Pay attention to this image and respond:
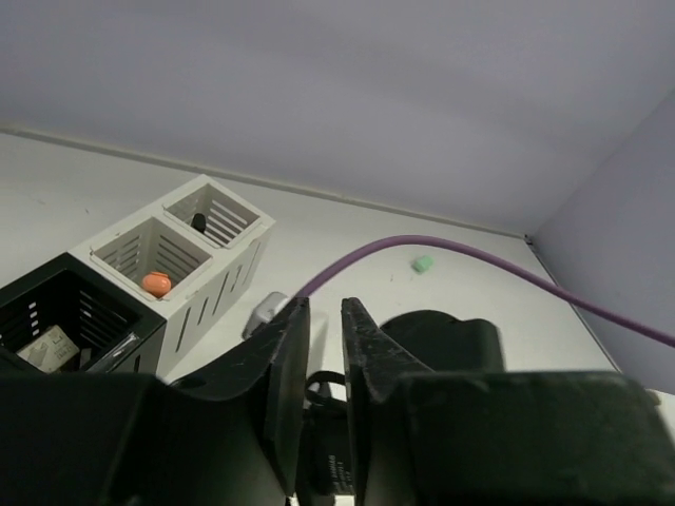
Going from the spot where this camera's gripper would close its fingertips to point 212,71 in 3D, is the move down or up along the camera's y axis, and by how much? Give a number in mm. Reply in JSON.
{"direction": "up", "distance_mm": 305}

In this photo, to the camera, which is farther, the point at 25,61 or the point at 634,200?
the point at 634,200

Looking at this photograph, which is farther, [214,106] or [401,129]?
[401,129]

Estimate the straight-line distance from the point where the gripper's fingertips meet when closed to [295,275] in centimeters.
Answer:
47.5

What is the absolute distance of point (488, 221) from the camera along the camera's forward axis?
101.0 centimetres

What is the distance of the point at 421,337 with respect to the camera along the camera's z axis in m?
0.216

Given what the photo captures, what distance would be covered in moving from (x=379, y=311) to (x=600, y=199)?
63.7 cm

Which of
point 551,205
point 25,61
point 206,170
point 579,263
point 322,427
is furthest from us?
point 551,205

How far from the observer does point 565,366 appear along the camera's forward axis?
2.390 feet

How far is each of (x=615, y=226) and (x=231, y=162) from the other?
2.659 feet

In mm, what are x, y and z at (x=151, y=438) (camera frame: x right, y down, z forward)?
(-19, 18, 40)

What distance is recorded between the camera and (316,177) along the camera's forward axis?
2.667ft

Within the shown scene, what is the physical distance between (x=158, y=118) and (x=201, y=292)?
0.417 meters

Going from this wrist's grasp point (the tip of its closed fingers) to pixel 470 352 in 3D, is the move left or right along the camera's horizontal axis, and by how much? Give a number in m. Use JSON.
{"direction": "right", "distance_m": 0.069}

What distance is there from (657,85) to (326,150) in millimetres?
668

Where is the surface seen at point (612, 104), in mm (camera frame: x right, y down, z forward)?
(545, -310, 819)

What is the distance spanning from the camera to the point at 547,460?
0.098ft

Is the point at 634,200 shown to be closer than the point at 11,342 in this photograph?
No

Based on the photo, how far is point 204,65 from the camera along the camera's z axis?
62.2cm

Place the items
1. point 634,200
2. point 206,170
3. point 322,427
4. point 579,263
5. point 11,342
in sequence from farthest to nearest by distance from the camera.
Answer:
point 579,263, point 634,200, point 206,170, point 11,342, point 322,427

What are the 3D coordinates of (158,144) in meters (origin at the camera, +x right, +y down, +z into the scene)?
(-0.310, -0.195, 0.699)

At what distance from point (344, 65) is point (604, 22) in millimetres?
454

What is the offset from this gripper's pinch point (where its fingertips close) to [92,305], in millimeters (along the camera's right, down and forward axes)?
(-203, 23, 195)

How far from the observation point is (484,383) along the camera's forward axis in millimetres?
34

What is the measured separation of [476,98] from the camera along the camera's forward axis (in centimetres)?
75.4

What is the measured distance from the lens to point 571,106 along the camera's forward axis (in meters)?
0.805

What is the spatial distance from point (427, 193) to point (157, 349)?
684 millimetres
